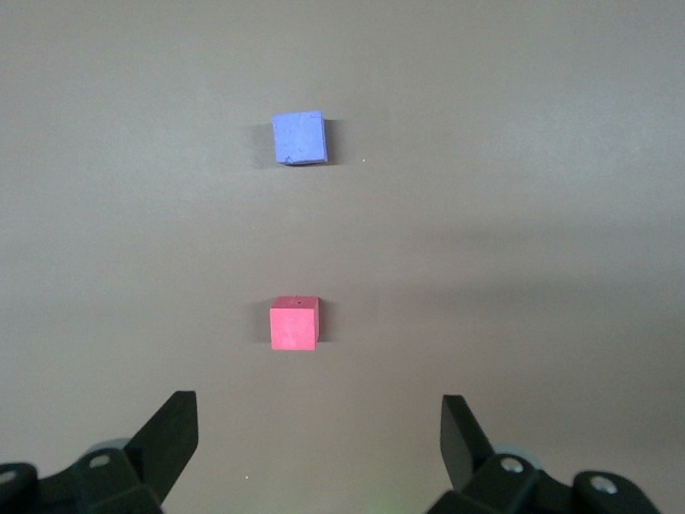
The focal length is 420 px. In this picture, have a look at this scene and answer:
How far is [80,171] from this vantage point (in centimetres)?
58.6

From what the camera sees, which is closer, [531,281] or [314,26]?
[314,26]

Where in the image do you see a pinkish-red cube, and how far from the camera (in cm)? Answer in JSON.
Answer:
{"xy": [294, 324], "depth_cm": 55.9}

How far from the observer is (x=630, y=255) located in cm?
59.1

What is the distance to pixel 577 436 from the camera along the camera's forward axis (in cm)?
64.1

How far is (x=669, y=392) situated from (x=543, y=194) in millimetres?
367

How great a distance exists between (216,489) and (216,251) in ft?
1.297

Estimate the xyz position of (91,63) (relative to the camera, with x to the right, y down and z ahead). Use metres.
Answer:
(-0.346, -0.269, 0.559)

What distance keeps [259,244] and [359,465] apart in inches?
15.09

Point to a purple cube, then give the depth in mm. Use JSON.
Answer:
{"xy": [298, 138], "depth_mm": 516}

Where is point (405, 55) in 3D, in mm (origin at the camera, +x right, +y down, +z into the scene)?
(79, -275, 550)

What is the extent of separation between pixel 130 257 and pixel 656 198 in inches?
29.85

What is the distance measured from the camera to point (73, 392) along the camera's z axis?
0.647 m

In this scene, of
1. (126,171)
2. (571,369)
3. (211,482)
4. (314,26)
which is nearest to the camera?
(314,26)

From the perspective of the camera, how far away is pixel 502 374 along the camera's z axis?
0.626m

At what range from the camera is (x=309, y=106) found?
0.565 metres

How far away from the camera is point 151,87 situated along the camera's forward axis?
0.563 metres

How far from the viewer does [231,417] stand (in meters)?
0.649
